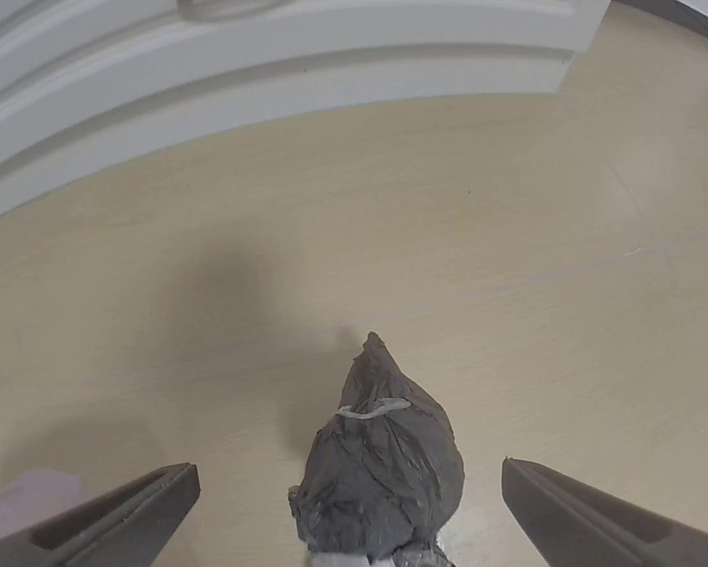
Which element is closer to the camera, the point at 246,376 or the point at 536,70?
the point at 246,376

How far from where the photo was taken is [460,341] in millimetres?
263

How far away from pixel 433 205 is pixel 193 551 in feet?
1.201

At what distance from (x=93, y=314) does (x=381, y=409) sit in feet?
0.952

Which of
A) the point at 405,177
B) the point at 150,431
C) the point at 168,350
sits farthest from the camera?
the point at 405,177

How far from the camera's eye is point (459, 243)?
300 millimetres

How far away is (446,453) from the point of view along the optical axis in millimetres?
147

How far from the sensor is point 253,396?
24.3 centimetres

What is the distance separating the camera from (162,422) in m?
0.231

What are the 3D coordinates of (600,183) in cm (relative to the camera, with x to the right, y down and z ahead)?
(29.9, -12.4, 34.3)

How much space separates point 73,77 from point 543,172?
49.5 cm

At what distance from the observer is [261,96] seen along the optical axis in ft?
1.070

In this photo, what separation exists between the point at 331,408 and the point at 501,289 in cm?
17.9

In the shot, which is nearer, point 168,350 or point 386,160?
point 168,350

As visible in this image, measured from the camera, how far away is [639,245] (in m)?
0.310

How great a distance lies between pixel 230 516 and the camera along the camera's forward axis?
0.204m

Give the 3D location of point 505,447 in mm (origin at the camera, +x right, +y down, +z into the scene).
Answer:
(119, 125, 228)

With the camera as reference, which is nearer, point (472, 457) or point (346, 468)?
point (346, 468)

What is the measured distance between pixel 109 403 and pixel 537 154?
0.515m

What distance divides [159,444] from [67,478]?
4.21 inches

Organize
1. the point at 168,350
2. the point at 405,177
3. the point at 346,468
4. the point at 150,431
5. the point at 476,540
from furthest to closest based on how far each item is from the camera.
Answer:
the point at 405,177 → the point at 168,350 → the point at 150,431 → the point at 476,540 → the point at 346,468

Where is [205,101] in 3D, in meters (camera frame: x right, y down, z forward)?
(-0.155, -0.194, 0.309)

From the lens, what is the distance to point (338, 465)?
0.127 m
